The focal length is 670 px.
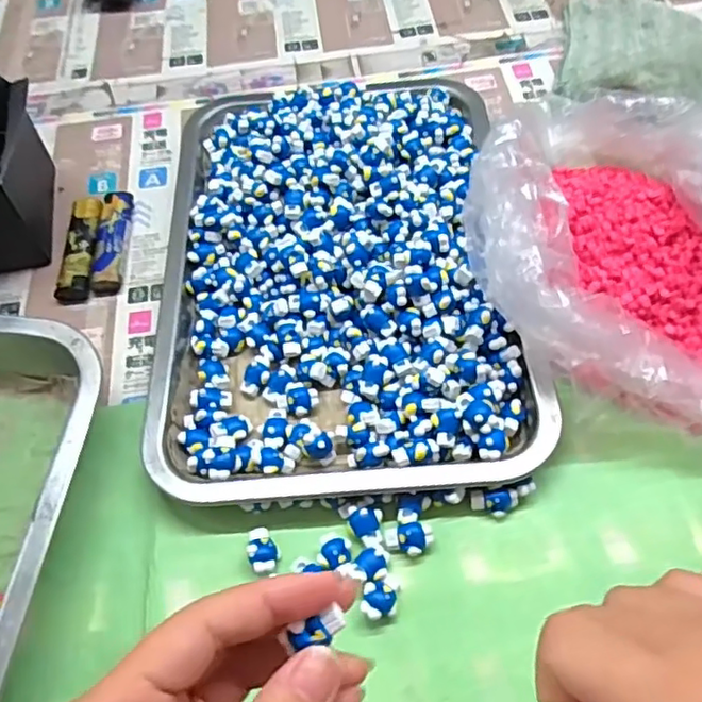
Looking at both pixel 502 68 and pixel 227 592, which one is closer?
pixel 227 592

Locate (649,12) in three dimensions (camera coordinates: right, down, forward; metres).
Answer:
(0.229, -0.260, 0.511)

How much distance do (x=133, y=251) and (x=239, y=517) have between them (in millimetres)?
204

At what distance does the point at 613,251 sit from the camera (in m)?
0.382

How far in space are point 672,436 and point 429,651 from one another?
0.159 m

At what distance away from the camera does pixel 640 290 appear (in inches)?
14.12

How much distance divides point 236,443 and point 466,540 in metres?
0.124

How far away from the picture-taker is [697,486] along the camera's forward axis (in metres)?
0.326

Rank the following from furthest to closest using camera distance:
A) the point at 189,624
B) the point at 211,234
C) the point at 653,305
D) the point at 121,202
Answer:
1. the point at 121,202
2. the point at 211,234
3. the point at 653,305
4. the point at 189,624

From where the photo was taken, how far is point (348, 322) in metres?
0.367

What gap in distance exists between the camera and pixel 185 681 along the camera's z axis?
0.190m

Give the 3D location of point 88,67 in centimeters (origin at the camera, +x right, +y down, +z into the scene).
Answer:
(-21.7, -23.4, 55.0)

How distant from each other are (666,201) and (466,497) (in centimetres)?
21.9

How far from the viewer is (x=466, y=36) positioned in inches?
21.36

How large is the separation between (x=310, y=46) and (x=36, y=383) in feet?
1.154

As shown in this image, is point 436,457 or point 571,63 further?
point 571,63

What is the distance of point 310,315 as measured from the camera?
1.249 feet

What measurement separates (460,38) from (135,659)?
515mm

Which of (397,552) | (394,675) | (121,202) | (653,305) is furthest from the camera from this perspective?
(121,202)

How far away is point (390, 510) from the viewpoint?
1.073ft

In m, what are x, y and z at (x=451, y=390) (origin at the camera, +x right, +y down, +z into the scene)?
(0.052, 0.021, 0.344)

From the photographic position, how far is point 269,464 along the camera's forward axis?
1.093 feet

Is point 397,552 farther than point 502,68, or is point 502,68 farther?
point 502,68
